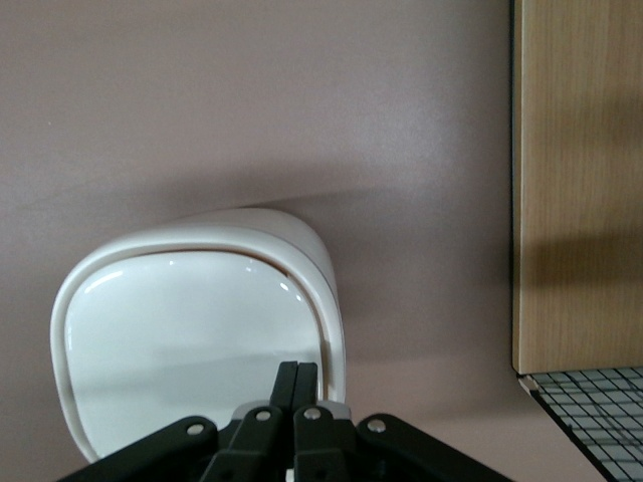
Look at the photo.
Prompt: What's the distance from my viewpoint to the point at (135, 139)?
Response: Roughly 11.3 inches from the viewpoint.

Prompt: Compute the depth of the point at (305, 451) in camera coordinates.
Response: Its depth is about 3.5 inches.

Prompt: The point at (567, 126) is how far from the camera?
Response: 10.4 inches from the camera.

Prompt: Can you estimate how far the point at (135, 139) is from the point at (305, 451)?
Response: Approximately 10.7 inches.

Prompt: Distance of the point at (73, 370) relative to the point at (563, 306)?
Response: Approximately 12.3 inches.

